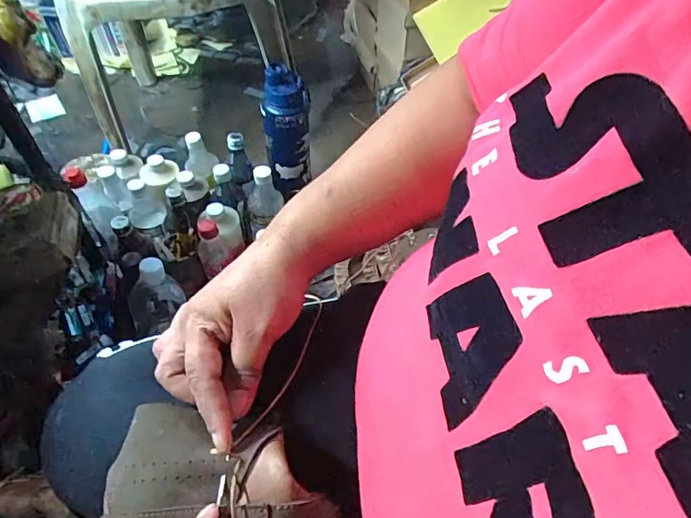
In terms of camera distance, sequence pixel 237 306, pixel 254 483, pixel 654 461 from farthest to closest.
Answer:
pixel 237 306 → pixel 254 483 → pixel 654 461

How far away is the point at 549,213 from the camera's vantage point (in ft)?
0.541

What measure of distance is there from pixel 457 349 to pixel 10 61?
0.549 metres

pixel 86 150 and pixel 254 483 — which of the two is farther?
pixel 86 150

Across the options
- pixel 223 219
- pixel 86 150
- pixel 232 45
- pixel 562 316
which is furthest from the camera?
pixel 232 45

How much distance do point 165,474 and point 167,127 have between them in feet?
3.652

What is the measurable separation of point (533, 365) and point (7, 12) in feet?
1.854

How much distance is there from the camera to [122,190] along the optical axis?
854mm

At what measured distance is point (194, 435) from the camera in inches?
10.84

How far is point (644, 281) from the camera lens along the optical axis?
144 mm

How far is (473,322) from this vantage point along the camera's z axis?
18.5 centimetres

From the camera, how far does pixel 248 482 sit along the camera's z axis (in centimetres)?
26.4

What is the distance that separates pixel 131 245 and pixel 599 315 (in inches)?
29.76

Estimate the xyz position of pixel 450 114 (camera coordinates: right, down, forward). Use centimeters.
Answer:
(6.8, -9.4, 31.0)

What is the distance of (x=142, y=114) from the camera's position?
1225 millimetres

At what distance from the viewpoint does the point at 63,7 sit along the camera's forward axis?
86.3 cm

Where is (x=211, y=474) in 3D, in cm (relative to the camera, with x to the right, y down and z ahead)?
(-7.4, 12.0, 26.5)

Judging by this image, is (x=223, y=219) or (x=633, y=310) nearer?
(x=633, y=310)

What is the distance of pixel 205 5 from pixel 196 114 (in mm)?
434

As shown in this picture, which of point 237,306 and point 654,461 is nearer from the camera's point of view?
point 654,461

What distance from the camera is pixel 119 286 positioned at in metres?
0.829

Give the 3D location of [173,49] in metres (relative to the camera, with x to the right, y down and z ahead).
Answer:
(-0.518, -0.631, 1.437)

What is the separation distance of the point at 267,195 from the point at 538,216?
2.434ft
